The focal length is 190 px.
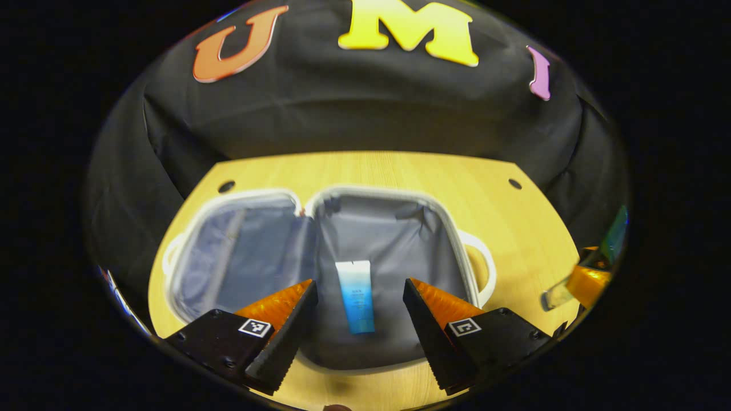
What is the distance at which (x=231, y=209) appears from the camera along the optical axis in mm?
240

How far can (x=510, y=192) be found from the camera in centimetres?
38.0

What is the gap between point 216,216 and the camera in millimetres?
233

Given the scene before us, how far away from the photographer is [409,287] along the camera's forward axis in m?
0.131

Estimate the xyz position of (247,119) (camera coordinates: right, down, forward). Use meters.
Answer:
(-0.300, -0.258, 0.339)

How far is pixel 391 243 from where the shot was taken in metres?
0.267

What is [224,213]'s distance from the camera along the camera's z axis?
0.237 m

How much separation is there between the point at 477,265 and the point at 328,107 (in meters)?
0.465

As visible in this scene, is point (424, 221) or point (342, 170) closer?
point (424, 221)

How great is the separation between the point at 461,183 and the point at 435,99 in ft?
0.791

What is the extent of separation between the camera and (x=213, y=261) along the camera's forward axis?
0.183 metres

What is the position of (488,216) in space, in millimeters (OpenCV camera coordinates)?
(264, 22, 322)

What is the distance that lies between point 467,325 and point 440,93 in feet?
1.535

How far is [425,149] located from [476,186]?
17.8 cm

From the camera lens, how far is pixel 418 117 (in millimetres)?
374

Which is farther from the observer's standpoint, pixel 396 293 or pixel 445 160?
pixel 445 160

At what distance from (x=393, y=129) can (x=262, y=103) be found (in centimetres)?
33.4

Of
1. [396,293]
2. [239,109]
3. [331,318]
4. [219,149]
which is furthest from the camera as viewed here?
[219,149]

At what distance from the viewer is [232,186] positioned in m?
0.363

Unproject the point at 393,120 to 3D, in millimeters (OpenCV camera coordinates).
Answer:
(69, -235, 383)

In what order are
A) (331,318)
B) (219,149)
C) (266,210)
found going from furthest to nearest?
(219,149), (266,210), (331,318)

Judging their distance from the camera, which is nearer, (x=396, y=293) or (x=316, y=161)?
(x=396, y=293)

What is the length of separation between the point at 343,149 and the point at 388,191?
24.7 cm
